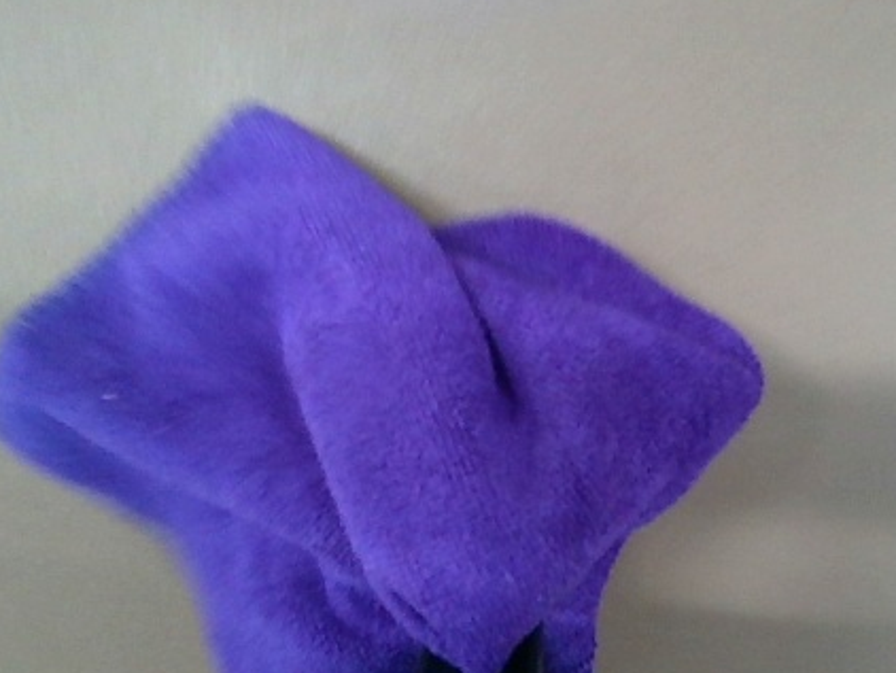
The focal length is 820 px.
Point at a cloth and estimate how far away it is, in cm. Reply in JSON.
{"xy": [395, 432], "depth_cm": 13.4}
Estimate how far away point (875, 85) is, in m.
0.18
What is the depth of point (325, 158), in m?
0.16
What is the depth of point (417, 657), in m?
0.14
